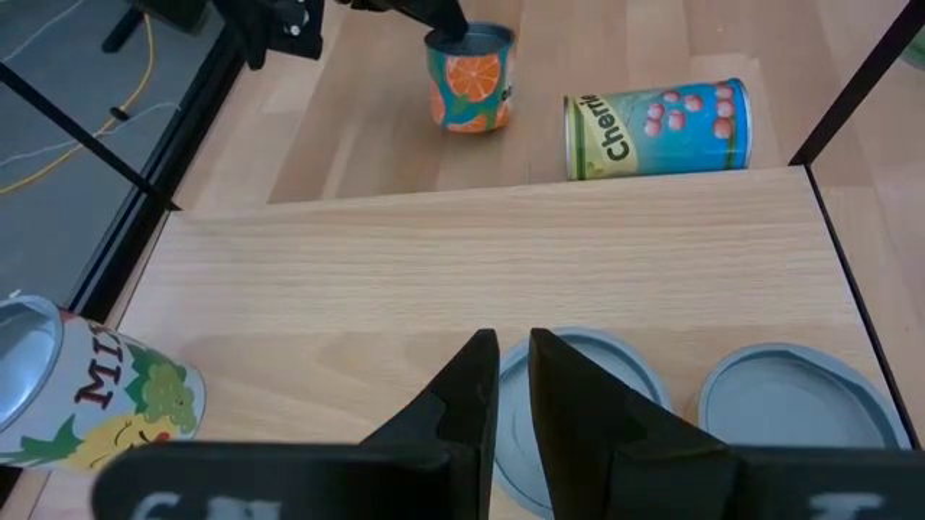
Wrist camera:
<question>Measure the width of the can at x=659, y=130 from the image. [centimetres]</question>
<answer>Best guess: 4.9 centimetres.</answer>
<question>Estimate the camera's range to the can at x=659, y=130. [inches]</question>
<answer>The can at x=659, y=130 sits about 10.2 inches away.</answer>
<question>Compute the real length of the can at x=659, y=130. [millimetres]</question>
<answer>around 98 millimetres</answer>
